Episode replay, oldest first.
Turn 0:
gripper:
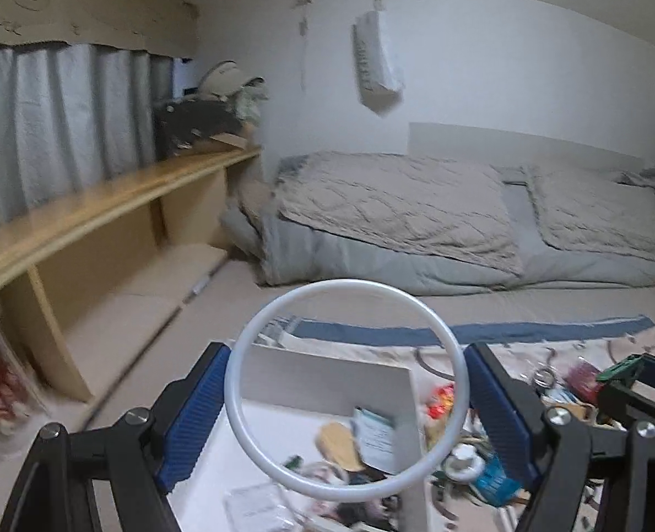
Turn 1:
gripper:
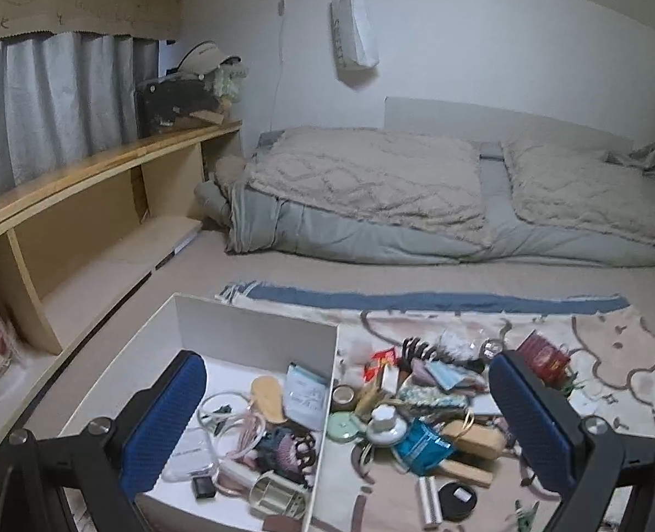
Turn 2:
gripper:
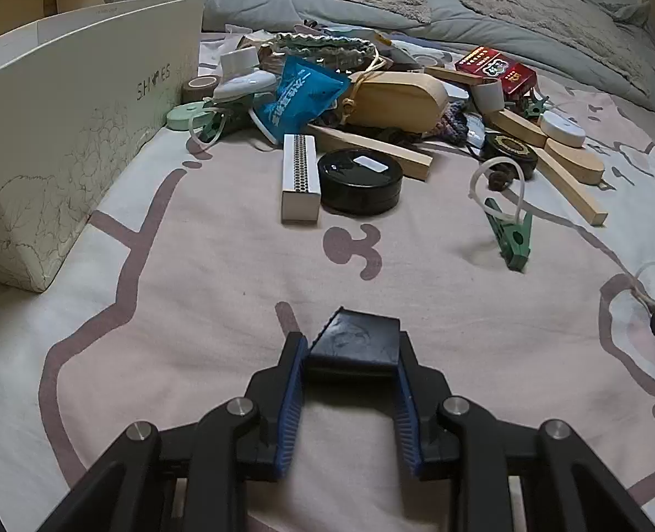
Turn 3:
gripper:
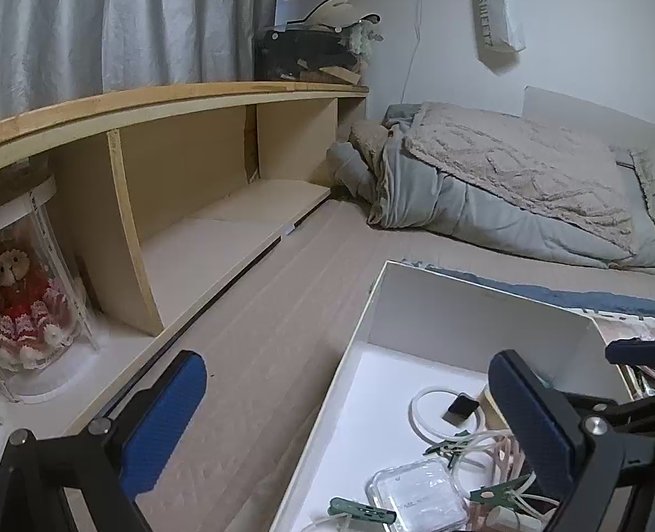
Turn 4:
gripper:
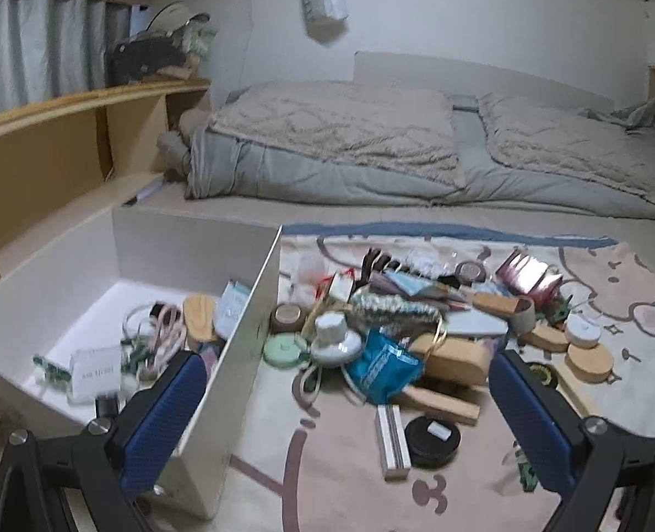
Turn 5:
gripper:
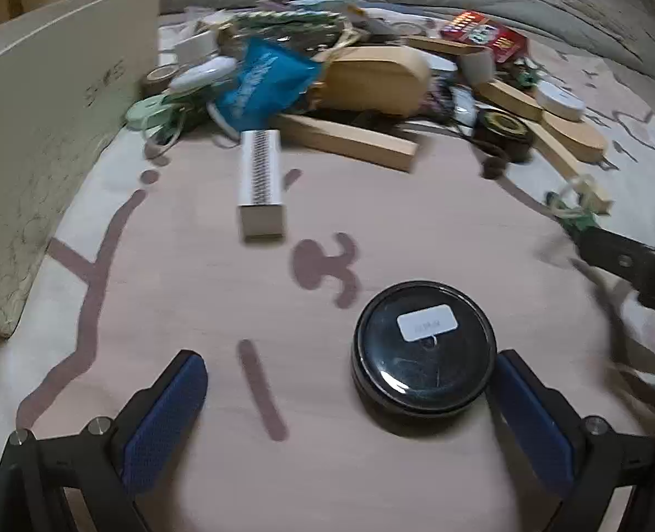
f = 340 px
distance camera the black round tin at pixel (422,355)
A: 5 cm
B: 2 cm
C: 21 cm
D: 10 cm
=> D
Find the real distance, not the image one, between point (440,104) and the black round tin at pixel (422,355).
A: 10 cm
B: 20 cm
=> B
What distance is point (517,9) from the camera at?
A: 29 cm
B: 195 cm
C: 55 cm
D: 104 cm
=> C
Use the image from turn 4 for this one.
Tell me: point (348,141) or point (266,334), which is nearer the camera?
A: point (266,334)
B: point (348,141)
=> A
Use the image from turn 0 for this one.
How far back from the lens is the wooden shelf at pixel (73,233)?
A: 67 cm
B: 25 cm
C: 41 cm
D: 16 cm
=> C
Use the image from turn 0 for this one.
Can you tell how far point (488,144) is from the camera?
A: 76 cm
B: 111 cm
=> B
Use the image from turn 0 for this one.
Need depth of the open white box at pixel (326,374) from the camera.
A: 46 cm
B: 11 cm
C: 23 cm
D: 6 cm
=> A
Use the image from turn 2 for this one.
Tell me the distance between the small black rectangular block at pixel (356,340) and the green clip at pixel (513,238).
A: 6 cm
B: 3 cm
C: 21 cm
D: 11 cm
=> D
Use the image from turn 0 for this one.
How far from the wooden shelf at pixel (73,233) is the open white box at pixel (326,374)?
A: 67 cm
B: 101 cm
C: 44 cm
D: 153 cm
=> C
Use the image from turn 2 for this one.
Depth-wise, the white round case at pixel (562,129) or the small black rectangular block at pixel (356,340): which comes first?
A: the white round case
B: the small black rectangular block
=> B
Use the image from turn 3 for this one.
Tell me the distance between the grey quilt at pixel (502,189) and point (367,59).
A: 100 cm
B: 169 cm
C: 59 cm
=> C
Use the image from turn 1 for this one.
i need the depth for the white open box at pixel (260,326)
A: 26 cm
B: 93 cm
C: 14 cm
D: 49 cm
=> D
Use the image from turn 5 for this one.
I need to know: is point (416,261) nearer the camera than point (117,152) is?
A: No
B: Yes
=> B
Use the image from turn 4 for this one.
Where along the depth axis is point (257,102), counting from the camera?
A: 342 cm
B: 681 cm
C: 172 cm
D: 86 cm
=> D
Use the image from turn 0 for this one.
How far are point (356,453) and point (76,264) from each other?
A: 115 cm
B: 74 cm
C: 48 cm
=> B
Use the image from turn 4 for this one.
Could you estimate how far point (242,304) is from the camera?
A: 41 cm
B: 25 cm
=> A
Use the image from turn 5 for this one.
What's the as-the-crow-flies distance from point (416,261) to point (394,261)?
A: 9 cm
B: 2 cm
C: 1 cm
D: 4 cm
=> C
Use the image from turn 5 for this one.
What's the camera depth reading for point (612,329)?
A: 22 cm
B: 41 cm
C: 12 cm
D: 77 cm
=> C
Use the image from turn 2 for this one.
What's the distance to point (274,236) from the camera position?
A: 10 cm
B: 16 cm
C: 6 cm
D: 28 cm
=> B
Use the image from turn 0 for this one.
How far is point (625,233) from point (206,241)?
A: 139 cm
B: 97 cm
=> A
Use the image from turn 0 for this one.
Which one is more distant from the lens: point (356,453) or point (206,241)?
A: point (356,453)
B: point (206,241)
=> B
